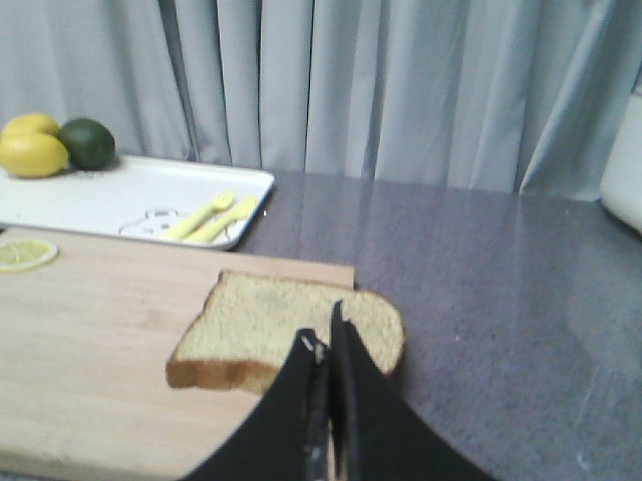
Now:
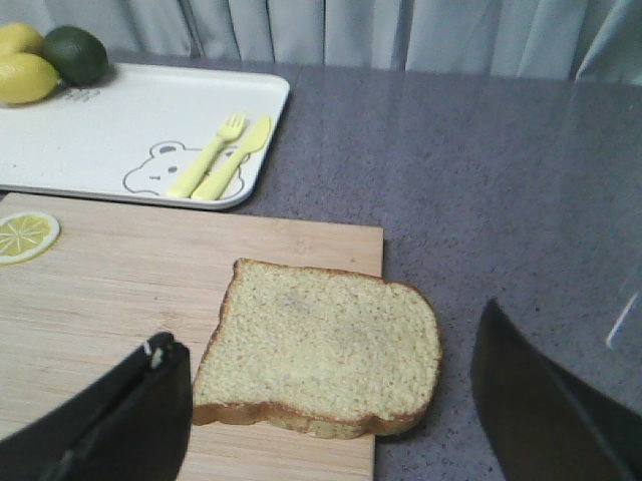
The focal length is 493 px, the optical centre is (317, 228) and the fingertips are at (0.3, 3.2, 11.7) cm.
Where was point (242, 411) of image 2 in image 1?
[221, 368]
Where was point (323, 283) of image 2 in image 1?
[300, 289]
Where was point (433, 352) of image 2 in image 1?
[397, 338]
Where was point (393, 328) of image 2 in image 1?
[362, 320]
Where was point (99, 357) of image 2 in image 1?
[85, 337]
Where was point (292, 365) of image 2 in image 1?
[269, 338]
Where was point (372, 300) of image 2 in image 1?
[344, 301]
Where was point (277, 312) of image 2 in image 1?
[257, 305]
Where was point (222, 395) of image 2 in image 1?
[203, 355]
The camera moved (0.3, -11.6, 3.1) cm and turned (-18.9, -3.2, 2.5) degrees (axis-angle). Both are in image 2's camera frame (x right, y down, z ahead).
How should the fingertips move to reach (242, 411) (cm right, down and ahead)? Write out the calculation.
Same point in image 1: (221, 368)
Lens distortion: small
Corrected for the turn = (221, 368) rotated by (18.9, 3.2, -2.5) degrees = (255, 205)
Parallax in y = 205 - 411 = -206 px
Pixels from centre = 205 - 228 = -23 px
Depth = (focal length * move down - pixels from centre * move ahead) / parallax = (493 * (-11.6) - (-23) * 3.1) / (-206) = (-5718.8 - (-71.3)) / (-206) = -5647.5 / (-206) = 27.4 cm
Right of the camera = (x - centre x) * depth / focal length = (242 - 317) * 27.4 / 493 = -4.2 cm
Down from the camera = (y - centre y) * depth / focal length = (411 - 228) * 27.4 / 493 = 10.2 cm
Offset = (right, down, depth) - fingertips = (-4.2, 10.2, 27.4) - (0.3, 3.2, 11.7) = (-4.5, 7.0, 15.7) cm
If I closed now, would that point be between the fingertips? no
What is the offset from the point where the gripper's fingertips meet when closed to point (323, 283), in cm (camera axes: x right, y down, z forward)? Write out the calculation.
Same point in image 1: (300, 289)
Lens distortion: small
Corrected for the turn = (300, 289) rotated by (18.9, 3.2, -2.5) degrees = (327, 125)
Parallax in y = 125 - 283 = -158 px
Pixels from centre = 125 - 228 = -103 px
Depth = (focal length * move down - pixels from centre * move ahead) / parallax = (493 * (-11.6) - (-103) * 3.1) / (-158) = (-5718.8 - (-319.3)) / (-158) = -5399.5 / (-158) = 34.2 cm
Right of the camera = (x - centre x) * depth / focal length = (323 - 317) * 34.2 / 493 = 0.4 cm
Down from the camera = (y - centre y) * depth / focal length = (283 - 228) * 34.2 / 493 = 3.8 cm
Offset = (right, down, depth) - fingertips = (0.4, 3.8, 34.2) - (0.3, 3.2, 11.7) = (0.1, 0.6, 22.5) cm
If I closed now, would that point be between the fingertips? no
